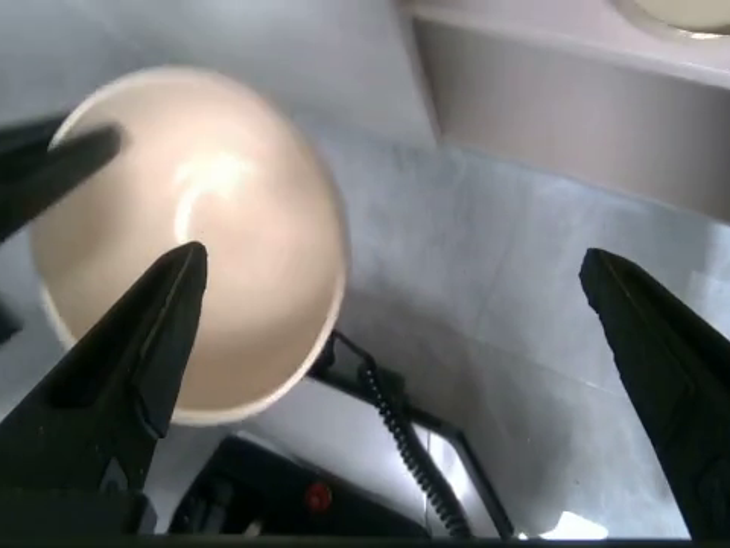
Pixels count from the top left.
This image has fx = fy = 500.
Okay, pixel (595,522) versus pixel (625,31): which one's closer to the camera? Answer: pixel (625,31)
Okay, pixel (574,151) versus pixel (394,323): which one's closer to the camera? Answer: pixel (574,151)
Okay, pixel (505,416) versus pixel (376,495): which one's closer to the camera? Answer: pixel (376,495)
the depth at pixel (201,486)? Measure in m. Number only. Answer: 0.635
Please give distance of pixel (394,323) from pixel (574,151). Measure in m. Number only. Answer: 0.345
